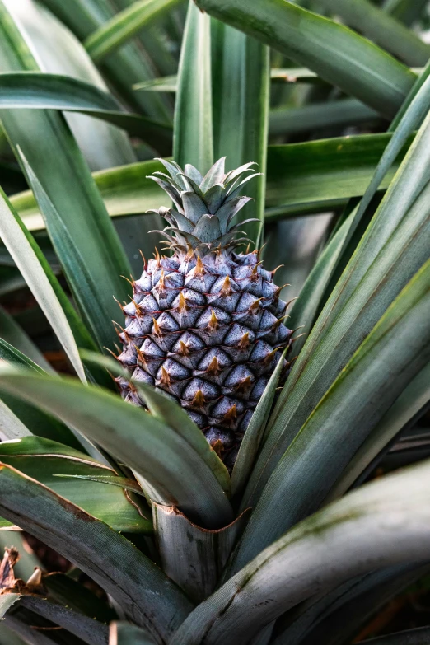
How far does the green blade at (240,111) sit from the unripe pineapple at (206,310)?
Approximately 20.8 centimetres

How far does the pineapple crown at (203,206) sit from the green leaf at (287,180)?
Approximately 14.0 centimetres

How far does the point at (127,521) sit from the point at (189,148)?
Approximately 28.2 centimetres

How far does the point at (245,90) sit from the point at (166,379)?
Approximately 26.9 centimetres

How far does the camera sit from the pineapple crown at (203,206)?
Approximately 51.5 centimetres

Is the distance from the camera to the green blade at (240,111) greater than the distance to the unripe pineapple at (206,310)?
Yes

